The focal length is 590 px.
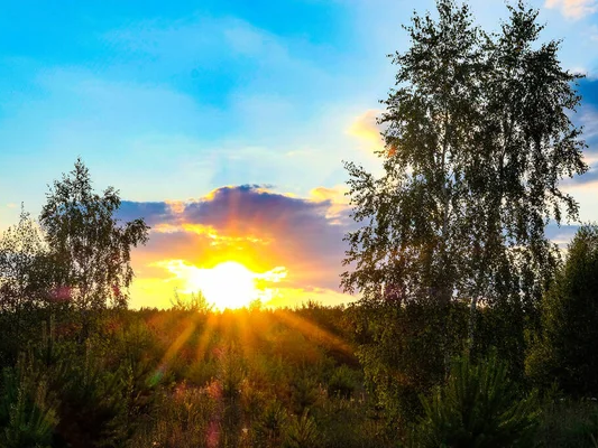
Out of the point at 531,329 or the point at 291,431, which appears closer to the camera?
the point at 291,431

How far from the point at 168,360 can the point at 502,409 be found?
64.2 ft

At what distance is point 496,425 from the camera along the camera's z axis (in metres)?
7.27

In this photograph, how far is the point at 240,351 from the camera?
2743cm

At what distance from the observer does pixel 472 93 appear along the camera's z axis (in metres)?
16.6

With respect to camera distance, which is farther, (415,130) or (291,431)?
(415,130)

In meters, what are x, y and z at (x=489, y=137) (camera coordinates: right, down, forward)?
(5.55, -2.53, 17.25)

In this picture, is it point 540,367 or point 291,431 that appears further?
point 540,367

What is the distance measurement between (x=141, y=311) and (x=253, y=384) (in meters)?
20.2

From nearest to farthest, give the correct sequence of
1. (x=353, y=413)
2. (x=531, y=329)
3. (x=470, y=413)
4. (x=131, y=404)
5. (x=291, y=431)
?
(x=470, y=413) < (x=291, y=431) < (x=131, y=404) < (x=353, y=413) < (x=531, y=329)

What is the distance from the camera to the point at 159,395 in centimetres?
1549

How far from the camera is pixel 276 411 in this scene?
1324 cm

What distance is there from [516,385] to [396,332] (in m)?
5.46

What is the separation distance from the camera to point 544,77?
17.7 m

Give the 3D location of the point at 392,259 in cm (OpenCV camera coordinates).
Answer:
(218, 83, 1389)

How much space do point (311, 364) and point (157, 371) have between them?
909 cm

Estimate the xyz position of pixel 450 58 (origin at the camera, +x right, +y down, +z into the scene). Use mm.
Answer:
(4203, -4592, 16443)

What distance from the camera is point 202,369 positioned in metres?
23.4

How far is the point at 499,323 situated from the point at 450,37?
313 inches

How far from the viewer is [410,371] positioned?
13.0 m

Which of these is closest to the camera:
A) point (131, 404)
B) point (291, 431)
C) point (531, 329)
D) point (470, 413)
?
point (470, 413)

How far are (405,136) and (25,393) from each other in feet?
35.5

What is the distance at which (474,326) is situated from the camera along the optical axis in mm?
15007
